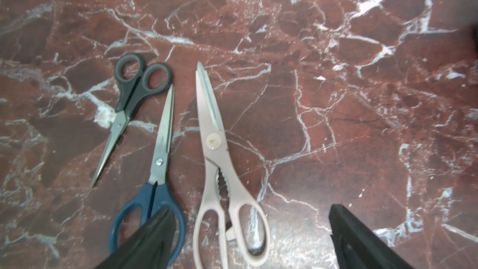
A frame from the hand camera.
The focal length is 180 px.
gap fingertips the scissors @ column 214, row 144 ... 0.100 m
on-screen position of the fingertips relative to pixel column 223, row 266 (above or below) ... above
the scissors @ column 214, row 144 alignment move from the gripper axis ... 0.039 m to the left, 0.024 m down
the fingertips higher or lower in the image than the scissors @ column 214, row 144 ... lower
